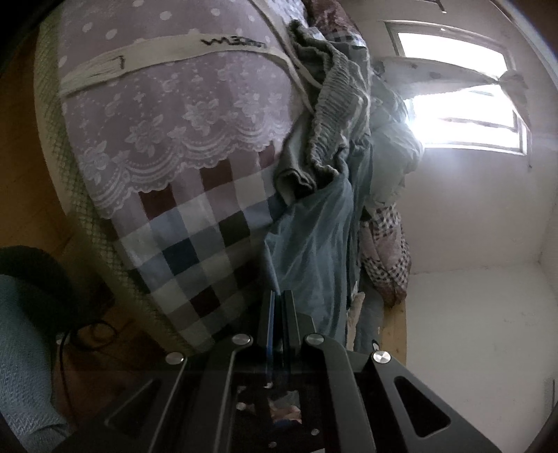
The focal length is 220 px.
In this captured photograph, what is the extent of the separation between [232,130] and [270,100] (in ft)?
0.177

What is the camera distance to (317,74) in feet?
0.761

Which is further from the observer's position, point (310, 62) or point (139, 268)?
point (310, 62)

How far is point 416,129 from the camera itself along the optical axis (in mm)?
1111

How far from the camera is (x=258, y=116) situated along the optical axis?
149 mm

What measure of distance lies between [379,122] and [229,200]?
2.478ft

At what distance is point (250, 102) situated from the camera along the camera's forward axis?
140mm

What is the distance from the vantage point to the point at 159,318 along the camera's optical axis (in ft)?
0.493

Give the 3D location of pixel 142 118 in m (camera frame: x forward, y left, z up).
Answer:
(0.098, 0.081, 0.075)

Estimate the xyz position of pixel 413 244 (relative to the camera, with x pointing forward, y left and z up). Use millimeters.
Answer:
(1505, -1142, -31)

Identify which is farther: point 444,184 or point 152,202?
point 444,184

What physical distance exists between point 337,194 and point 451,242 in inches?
71.07

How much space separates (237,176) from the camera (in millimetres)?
156

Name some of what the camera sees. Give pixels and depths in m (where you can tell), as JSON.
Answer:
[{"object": "checked sheet", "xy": [195, 251], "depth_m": 0.155}, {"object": "blue garment", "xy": [314, 244], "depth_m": 0.235}, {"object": "bright window", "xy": [464, 115]}, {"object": "elastic waistband", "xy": [324, 115], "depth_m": 0.231}, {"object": "checked quilt", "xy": [383, 264], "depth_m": 1.170}, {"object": "lilac lace cover", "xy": [174, 115]}]

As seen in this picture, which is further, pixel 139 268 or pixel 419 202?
pixel 419 202

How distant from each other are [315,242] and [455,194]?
63.68 inches

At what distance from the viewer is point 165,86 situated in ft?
0.315

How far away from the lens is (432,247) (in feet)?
4.758
